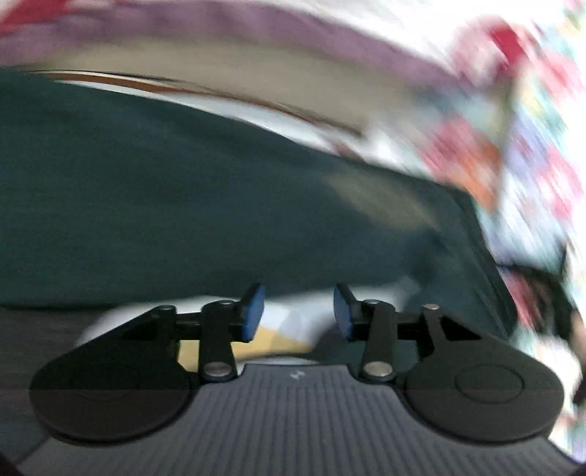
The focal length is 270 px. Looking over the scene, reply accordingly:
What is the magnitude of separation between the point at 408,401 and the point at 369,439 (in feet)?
0.046

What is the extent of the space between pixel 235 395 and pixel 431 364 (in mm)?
49

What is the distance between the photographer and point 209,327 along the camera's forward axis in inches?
3.29

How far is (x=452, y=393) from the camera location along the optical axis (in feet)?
0.156

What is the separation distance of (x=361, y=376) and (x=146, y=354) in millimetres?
57

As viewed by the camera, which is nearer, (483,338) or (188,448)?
(188,448)

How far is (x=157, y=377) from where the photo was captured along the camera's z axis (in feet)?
0.174

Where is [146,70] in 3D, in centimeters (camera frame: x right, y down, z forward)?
(-21.3, -22.6, 30.0)

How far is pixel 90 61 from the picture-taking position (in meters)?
0.245

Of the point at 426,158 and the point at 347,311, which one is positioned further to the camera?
the point at 426,158

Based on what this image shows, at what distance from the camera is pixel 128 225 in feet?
0.528

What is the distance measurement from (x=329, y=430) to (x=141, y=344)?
0.056 m

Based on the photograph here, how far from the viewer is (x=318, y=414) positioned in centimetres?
4.7

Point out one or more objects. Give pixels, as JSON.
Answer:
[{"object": "jeans", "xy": [182, 197]}]

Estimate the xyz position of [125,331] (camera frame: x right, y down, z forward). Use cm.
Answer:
(-5.9, 3.4, 7.6)

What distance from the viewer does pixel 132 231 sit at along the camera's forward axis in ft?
0.528

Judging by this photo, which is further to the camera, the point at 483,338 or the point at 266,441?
the point at 483,338

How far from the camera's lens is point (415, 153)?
515 millimetres
